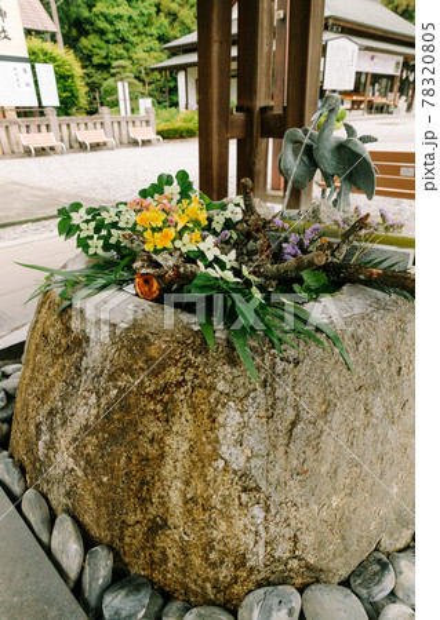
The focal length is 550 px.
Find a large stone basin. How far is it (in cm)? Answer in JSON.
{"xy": [221, 442], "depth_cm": 113.6}
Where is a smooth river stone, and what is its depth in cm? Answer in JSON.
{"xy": [68, 549], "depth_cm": 128.9}
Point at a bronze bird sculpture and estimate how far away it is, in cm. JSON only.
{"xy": [328, 156], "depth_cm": 170.9}
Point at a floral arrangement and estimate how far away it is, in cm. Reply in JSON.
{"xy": [203, 262], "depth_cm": 141.2}
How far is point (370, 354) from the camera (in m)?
1.24
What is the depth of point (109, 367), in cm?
123.6
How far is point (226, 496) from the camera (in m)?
1.16
